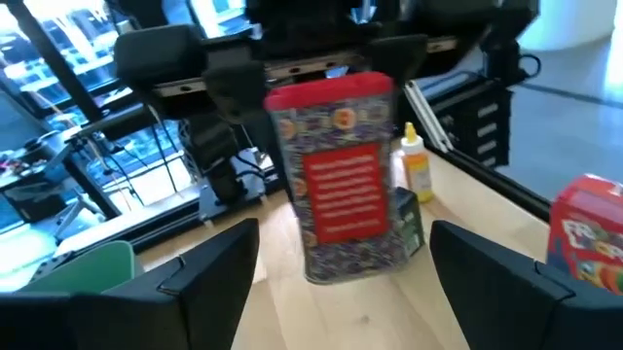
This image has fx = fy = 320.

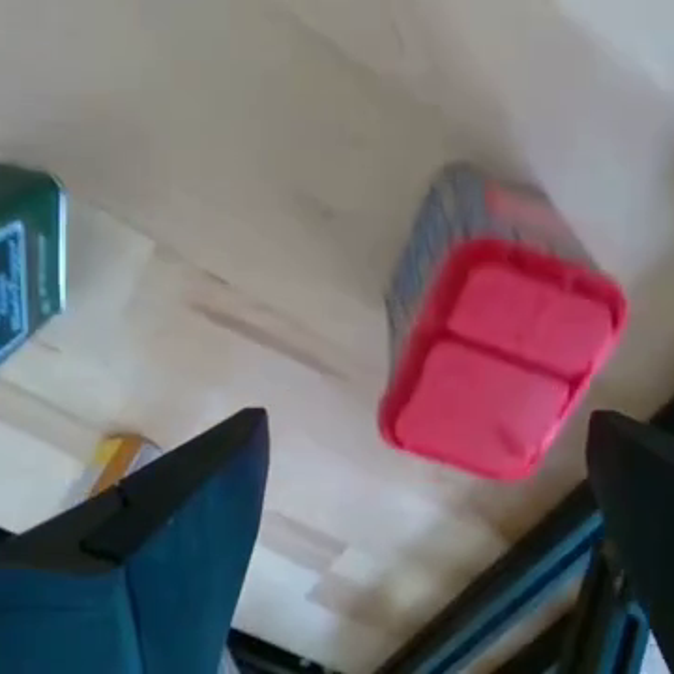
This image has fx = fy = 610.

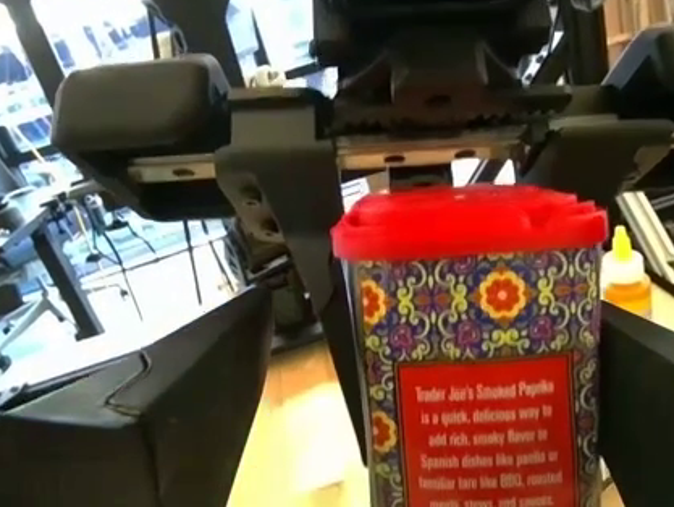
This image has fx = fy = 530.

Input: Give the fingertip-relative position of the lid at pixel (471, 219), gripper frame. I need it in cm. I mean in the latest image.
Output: 1 centimetre right, 3 centimetres up and 2 centimetres back, gripper frame.
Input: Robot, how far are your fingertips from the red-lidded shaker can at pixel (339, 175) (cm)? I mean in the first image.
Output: 2 centimetres, roughly.
